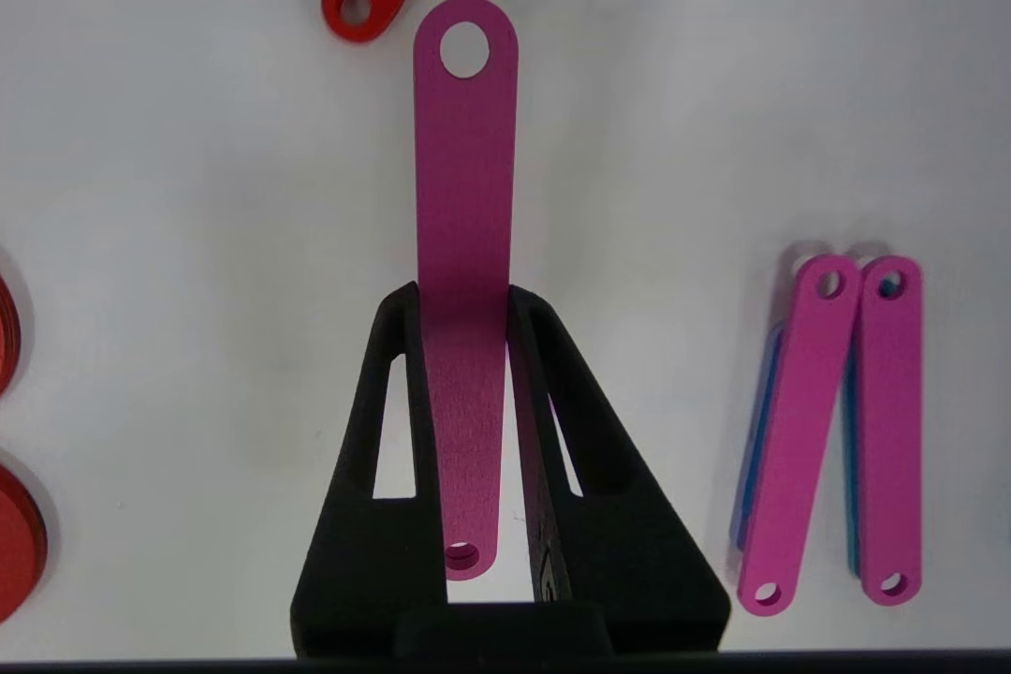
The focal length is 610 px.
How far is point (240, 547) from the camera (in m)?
0.214
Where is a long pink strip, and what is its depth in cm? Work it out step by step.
Location: (891, 310)
Edges: (857, 430), (920, 431)
Span in the image = √((920 - 857)² + (431 - 430)²) = 63 px
Physical span ≈ 2.1 cm
Distance = focal length × physical span / span in the image = 610 × 2.1 / 63 = 20.3 cm
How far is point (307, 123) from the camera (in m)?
0.182
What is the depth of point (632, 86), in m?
0.183
